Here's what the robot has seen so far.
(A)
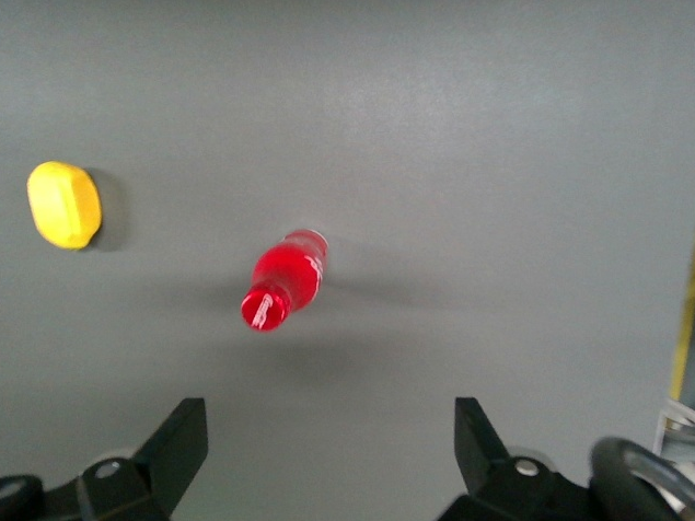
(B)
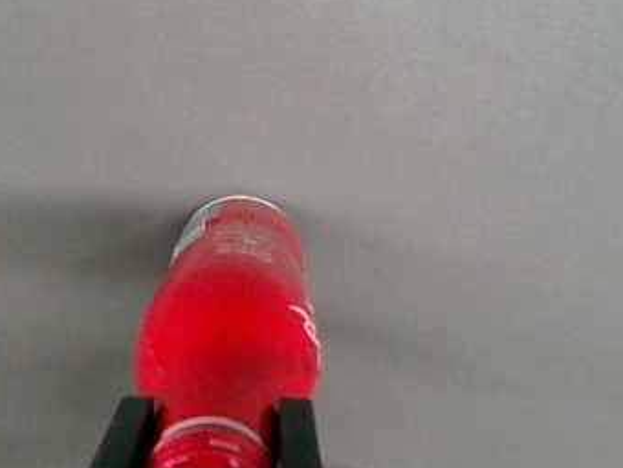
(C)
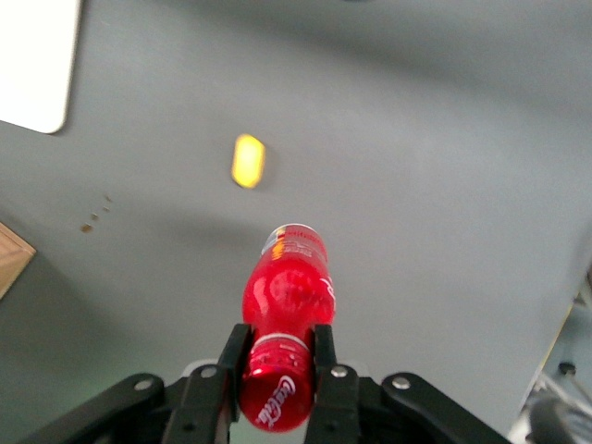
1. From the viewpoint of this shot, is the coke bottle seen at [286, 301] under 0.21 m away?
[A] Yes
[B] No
A
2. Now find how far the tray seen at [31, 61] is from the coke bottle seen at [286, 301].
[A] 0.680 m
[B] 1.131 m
A
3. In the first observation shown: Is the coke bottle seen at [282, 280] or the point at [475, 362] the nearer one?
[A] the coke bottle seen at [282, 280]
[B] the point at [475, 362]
A
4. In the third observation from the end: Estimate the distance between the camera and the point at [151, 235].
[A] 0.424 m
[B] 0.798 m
A
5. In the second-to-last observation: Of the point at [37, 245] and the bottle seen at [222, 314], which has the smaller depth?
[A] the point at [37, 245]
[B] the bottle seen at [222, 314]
B
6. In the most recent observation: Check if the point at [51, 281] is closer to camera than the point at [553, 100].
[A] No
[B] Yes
A
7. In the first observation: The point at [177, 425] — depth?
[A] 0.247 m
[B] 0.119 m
B
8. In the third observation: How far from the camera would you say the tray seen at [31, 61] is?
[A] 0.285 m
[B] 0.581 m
B
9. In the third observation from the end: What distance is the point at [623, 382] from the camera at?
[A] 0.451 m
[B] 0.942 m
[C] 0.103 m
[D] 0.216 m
A
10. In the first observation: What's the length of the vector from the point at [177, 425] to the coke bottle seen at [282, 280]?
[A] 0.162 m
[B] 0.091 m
A
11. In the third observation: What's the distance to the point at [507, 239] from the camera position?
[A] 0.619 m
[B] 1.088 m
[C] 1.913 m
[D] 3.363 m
A
